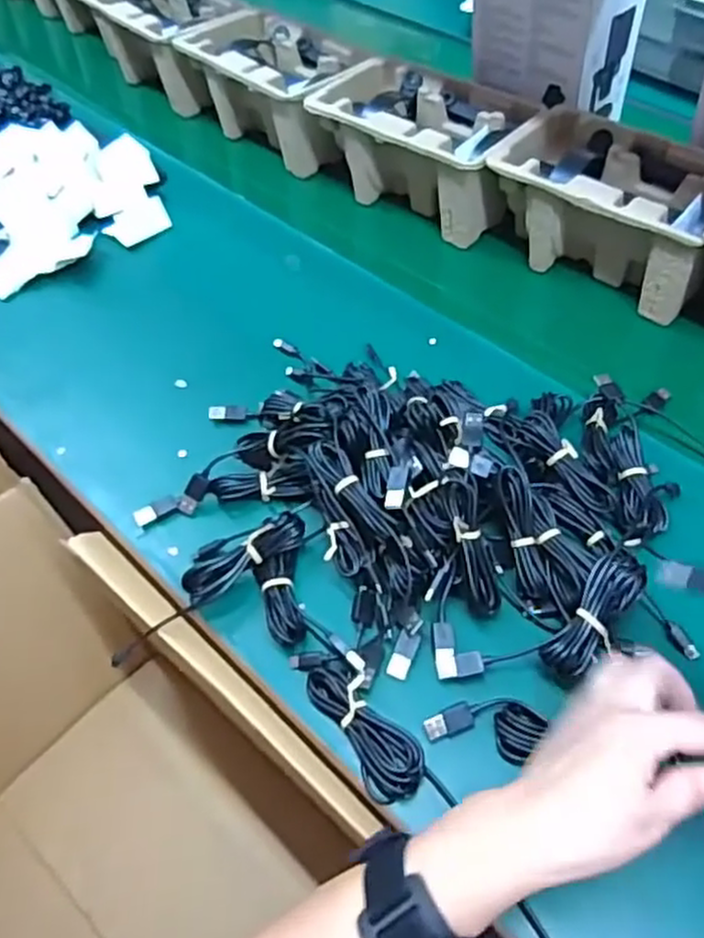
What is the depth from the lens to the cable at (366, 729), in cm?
44.1
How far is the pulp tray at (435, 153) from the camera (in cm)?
80.0
